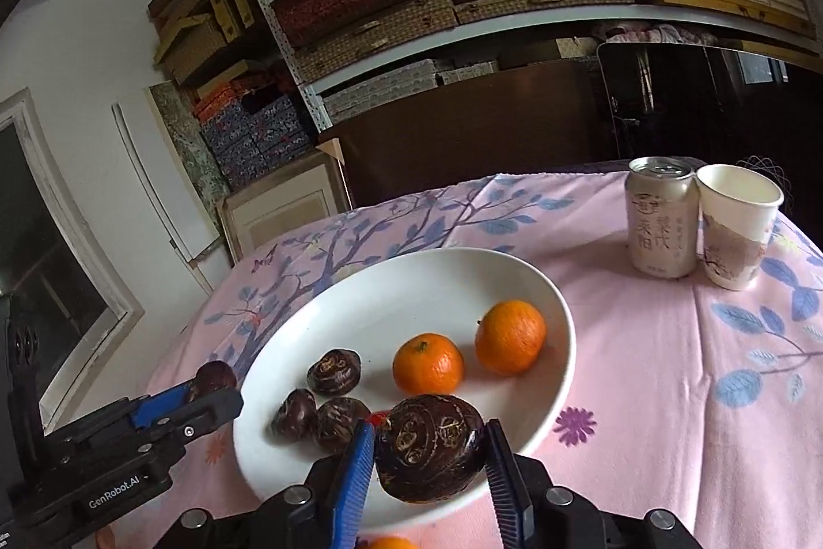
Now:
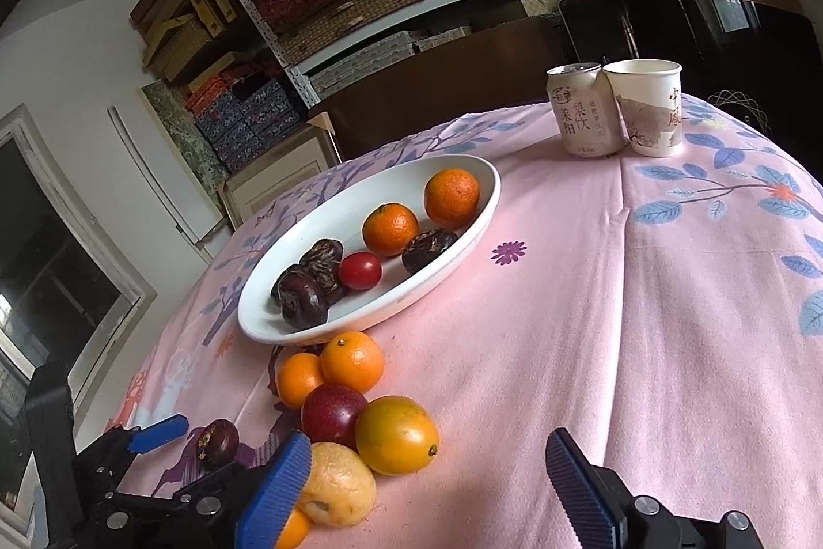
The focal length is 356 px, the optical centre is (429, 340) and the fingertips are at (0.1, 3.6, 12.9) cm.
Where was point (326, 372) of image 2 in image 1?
out of view
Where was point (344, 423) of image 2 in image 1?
out of view
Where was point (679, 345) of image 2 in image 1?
out of view
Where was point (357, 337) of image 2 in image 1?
out of view
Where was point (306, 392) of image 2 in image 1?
out of view
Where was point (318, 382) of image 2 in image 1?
out of view
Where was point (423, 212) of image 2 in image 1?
[469, 348]
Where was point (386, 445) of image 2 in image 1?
out of view
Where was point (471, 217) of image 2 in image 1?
[531, 368]
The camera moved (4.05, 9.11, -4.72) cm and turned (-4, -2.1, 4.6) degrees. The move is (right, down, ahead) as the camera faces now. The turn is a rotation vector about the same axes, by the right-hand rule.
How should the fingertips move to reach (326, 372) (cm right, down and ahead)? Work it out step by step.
Same point in image 1: out of view, so can't triangulate
Estimated depth ≈ 19.6 cm
Right of the camera = (x - centre x) * depth / focal length = (326 - 429) * 19.6 / 356 = -5.7 cm
Down from the camera = (y - centre y) * depth / focal length = (372 - 340) * 19.6 / 356 = 1.8 cm
Offset = (right, down, depth) - fingertips = (-5.7, 1.8, 19.6) - (0.1, 3.6, 12.9) = (-5.8, -1.8, 6.7) cm
Between the fingers? no
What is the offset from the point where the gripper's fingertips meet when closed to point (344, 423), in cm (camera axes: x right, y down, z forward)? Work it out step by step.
Same point in image 1: out of view, so can't triangulate
Estimated depth ≈ 16.5 cm
Right of the camera ≈ -4.1 cm
Down from the camera ≈ 4.0 cm
Offset = (right, down, depth) - fingertips = (-4.1, 4.0, 16.5) - (0.1, 3.6, 12.9) = (-4.2, 0.4, 3.6) cm
Between the fingers? no
